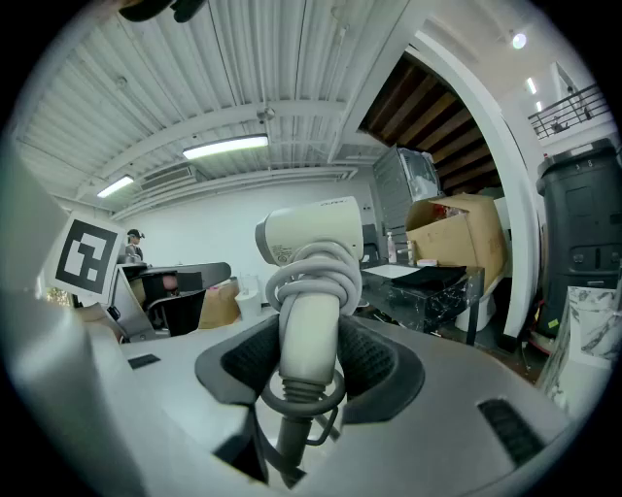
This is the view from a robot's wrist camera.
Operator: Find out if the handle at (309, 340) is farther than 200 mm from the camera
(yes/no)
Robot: no
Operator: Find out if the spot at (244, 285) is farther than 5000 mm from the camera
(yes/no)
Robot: no
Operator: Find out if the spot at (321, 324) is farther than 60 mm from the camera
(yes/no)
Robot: yes
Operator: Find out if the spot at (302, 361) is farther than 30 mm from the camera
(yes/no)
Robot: yes
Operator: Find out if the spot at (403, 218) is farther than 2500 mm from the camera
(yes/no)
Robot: no
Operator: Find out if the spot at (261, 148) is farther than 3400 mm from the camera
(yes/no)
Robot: no
